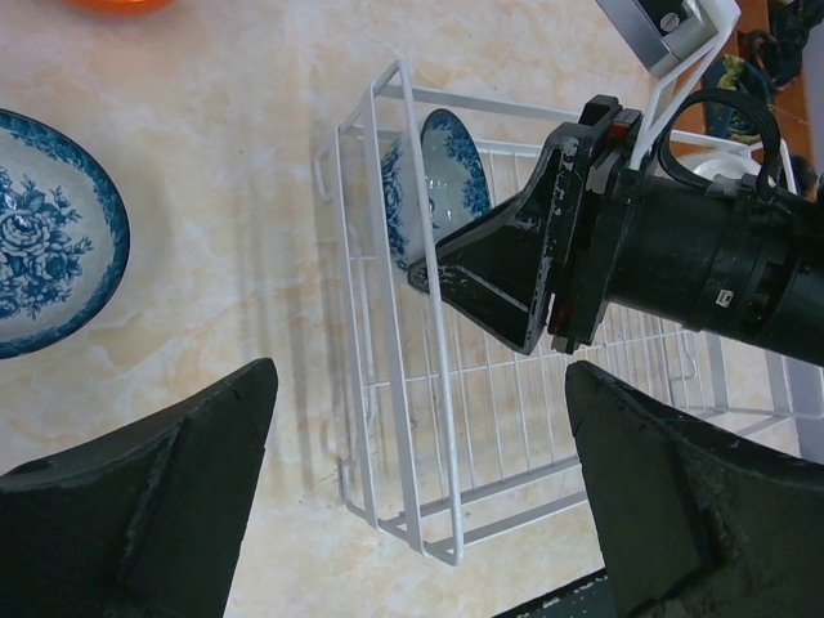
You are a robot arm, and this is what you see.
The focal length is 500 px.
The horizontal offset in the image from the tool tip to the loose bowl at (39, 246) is 211 mm left.
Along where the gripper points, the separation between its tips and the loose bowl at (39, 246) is 119 mm.
